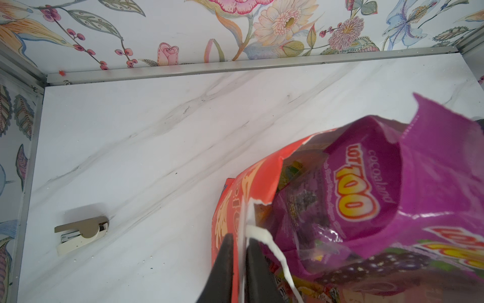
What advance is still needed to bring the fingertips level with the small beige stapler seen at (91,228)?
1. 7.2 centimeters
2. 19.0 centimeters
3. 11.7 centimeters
3. 11.7 centimeters
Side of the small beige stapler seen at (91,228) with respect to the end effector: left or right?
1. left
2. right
1. left
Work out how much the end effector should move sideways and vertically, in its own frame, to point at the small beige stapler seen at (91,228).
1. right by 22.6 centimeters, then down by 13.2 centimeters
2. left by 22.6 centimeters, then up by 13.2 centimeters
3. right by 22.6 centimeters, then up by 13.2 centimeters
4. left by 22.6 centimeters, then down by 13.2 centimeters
4. left by 22.6 centimeters, then down by 13.2 centimeters
